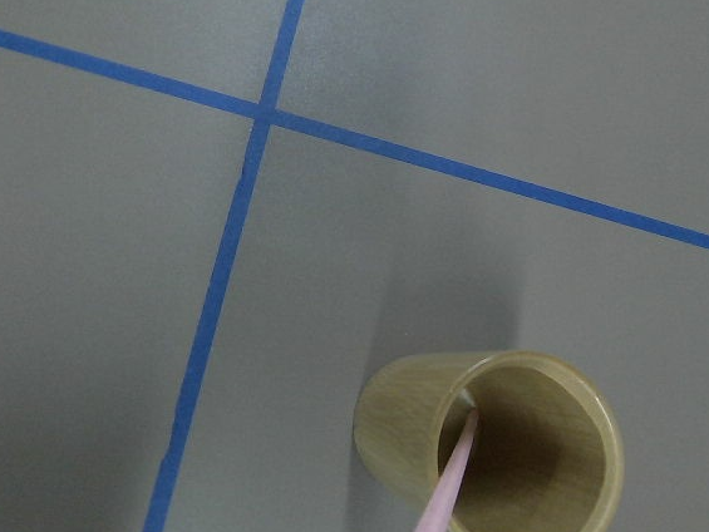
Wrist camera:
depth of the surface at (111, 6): 34.6 centimeters
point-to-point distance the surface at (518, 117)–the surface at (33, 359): 32.7 centimeters
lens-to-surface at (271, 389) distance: 33.0 centimeters
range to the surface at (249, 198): 34.4 centimeters
